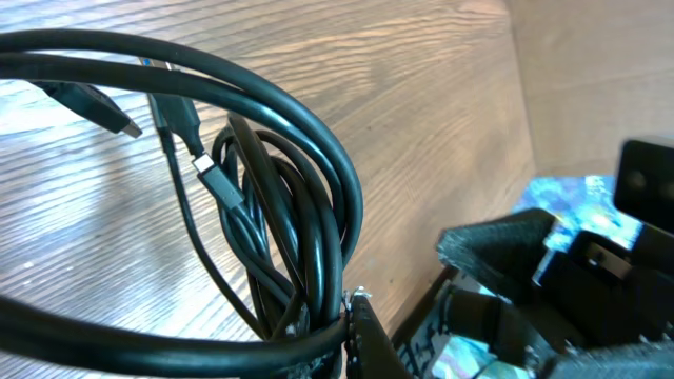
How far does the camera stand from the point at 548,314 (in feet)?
0.67

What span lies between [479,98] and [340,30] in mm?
366

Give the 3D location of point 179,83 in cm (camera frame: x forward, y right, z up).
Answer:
(7.9, -3.7, 2.5)

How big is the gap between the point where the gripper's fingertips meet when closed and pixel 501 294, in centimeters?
17.0

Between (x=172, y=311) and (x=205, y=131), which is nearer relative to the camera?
(x=172, y=311)

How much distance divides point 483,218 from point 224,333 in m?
0.52

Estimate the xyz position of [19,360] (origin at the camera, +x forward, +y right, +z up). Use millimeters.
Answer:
(195, -183, -98)

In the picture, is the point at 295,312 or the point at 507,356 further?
the point at 507,356

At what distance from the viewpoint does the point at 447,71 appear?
55.4 centimetres

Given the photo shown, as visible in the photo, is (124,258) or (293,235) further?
(124,258)

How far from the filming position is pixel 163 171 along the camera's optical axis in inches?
9.91

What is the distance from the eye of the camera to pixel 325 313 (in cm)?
8.1

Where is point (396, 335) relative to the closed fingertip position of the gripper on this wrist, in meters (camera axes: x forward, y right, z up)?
(0.348, 0.077, -0.155)

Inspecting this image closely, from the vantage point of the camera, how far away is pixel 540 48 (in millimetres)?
754

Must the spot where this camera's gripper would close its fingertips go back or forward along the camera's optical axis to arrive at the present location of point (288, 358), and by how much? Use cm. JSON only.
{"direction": "back", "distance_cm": 3.3}

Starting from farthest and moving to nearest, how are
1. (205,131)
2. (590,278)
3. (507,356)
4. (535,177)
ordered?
(535,177), (507,356), (205,131), (590,278)

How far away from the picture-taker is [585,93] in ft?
2.42

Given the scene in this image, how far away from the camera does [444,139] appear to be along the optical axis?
1.785 feet

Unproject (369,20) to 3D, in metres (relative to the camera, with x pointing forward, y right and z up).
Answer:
(0.419, 0.038, 0.209)

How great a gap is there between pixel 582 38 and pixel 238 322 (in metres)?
0.84

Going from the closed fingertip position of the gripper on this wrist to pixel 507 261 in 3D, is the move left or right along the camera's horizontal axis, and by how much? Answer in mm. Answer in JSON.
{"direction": "right", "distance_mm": 109}

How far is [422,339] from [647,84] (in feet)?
2.24

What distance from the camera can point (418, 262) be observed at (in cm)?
48.5

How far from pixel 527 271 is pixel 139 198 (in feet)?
0.88

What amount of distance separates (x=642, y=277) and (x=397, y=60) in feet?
1.21

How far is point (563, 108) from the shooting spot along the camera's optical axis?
77.7 centimetres

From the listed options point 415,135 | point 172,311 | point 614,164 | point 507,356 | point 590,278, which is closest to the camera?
point 590,278
